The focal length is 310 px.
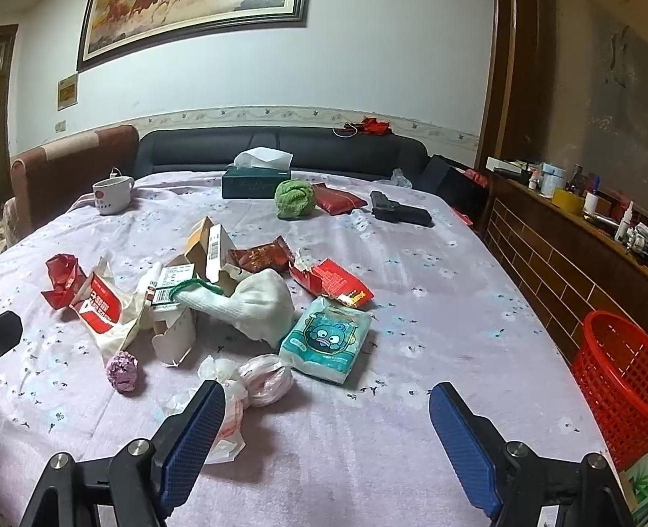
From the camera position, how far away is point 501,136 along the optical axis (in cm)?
119.7

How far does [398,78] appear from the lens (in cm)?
158.8

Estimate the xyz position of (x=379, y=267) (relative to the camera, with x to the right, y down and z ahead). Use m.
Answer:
(0.072, 0.005, 0.394)

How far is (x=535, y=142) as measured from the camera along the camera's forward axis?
113.5cm

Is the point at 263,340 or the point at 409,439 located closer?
the point at 409,439

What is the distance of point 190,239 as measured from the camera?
320 millimetres

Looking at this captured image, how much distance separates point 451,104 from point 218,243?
6.072ft

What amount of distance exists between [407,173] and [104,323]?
5.084 feet

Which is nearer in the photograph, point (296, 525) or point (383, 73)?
point (296, 525)

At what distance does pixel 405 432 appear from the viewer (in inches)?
7.08

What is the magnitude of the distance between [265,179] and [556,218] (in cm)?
79.5

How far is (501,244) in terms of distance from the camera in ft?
3.509

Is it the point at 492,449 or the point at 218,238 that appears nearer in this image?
the point at 492,449

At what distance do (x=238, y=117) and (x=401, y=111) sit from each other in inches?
39.36

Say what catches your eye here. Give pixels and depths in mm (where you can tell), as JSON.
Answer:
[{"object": "teal tissue pack", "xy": [327, 338], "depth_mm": 236}, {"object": "purple paper ball", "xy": [122, 369], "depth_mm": 175}, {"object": "crumpled white plastic bag", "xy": [252, 381], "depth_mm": 183}, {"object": "red basket", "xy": [632, 376]}]

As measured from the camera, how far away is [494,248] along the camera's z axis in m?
1.135

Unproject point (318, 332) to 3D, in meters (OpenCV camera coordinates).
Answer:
(-0.004, 0.055, 0.241)

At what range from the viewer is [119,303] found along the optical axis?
217 mm
